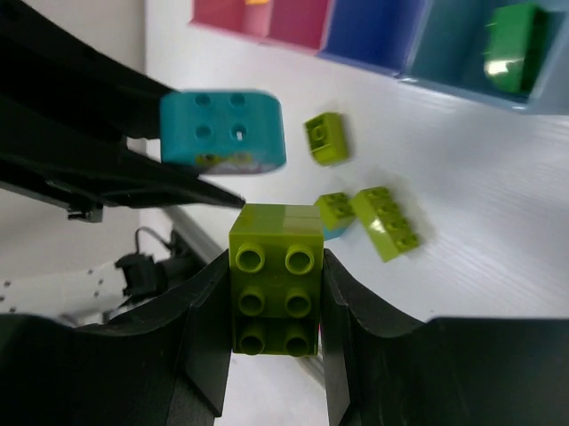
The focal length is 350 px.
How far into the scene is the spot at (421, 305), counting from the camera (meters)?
0.309 m
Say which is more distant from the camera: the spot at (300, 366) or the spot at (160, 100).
The spot at (300, 366)
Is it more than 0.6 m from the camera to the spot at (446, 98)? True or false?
False
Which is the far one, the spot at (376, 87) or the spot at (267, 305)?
The spot at (376, 87)
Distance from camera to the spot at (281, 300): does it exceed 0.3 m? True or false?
False
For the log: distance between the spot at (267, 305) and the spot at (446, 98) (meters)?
0.225 m
